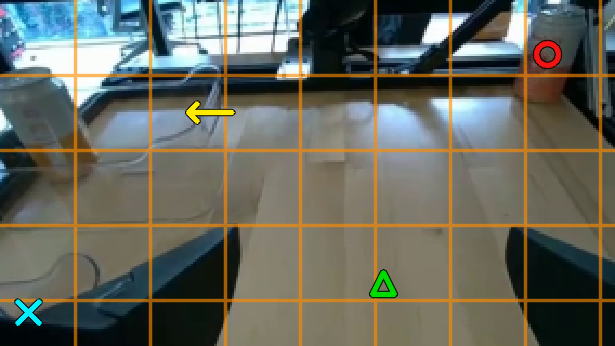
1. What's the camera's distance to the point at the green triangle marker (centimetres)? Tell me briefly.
About 33.1 cm.
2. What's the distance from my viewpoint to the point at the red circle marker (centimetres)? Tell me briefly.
Close to 48.7 cm.
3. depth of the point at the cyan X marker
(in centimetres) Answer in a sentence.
I'd estimate 34.1 cm.
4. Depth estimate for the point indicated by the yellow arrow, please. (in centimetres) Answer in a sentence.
I'd say 60.0 cm.
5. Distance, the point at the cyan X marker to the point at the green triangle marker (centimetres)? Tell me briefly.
30.1 cm
